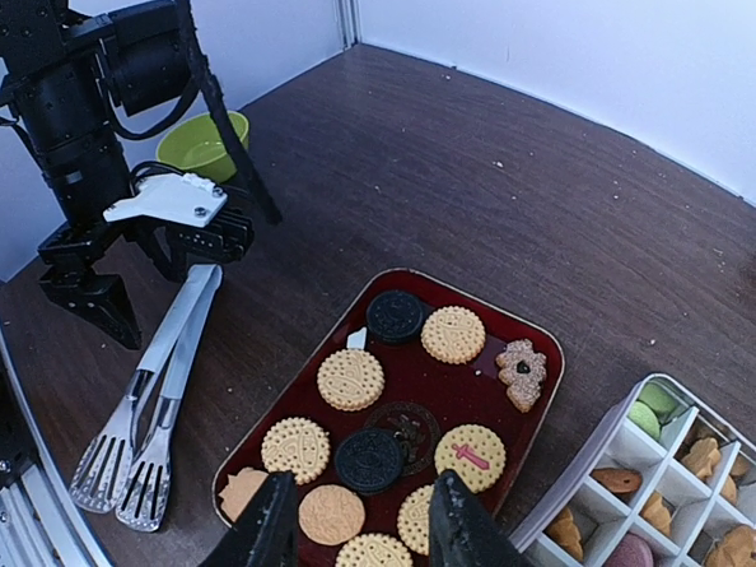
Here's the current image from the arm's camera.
are my fingertips right of the dark red tray at (545, 343)?
[A] Yes
[B] No
-> [B]
Is the dark red tray at (545, 343) found to the left or right of the cookies in this wrist-cam image?
[A] left
[B] right
-> [B]
Does pushing the gripper 0.26 meters ahead make its fingertips undershoot the cookies?
[A] Yes
[B] No
-> [B]
